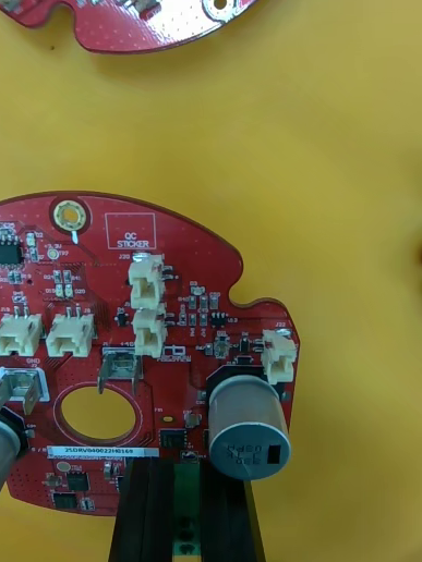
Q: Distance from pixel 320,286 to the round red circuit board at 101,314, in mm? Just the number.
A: 76
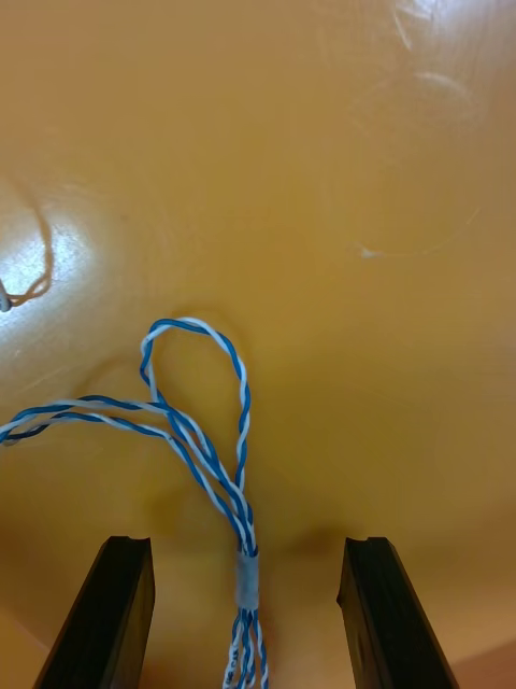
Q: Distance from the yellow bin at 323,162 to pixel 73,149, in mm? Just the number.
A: 48
